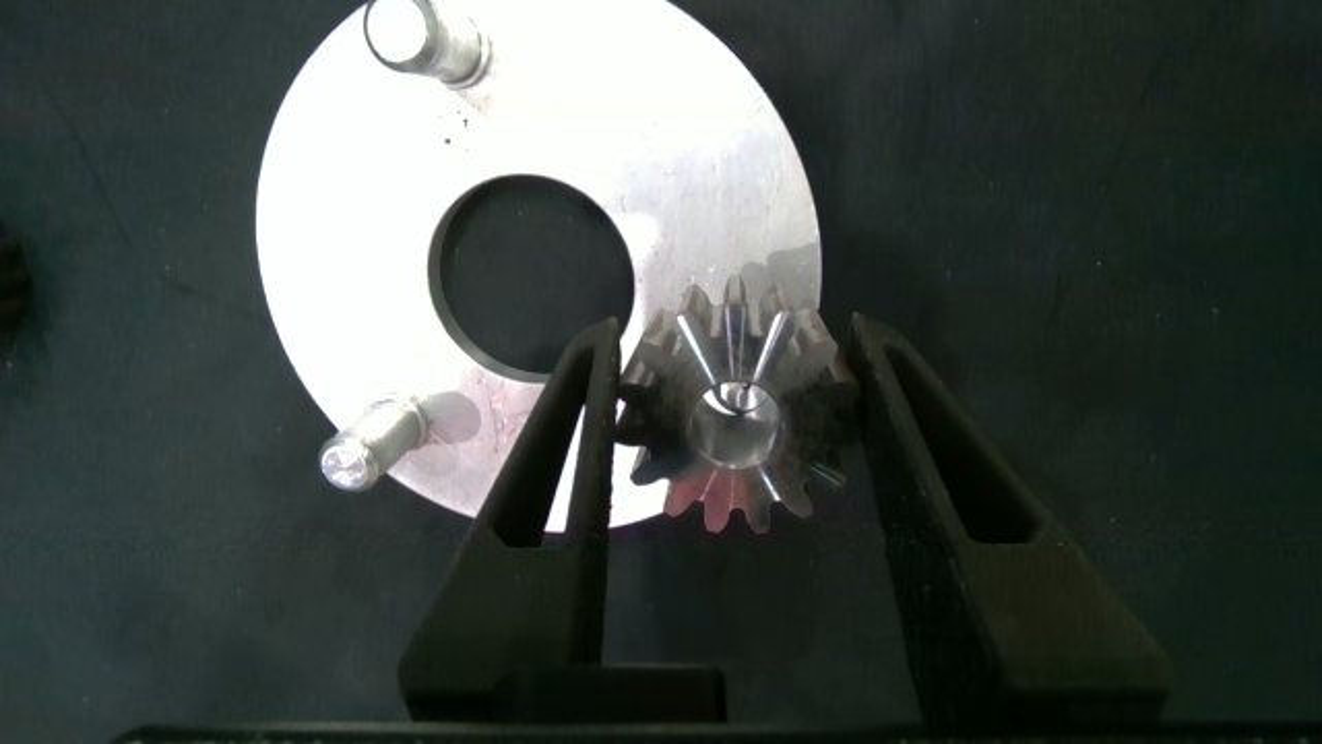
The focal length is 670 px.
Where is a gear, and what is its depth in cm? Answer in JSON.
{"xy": [736, 383], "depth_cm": 10.5}
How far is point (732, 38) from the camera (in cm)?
14.3
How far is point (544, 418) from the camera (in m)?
0.097
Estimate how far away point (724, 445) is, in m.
0.107
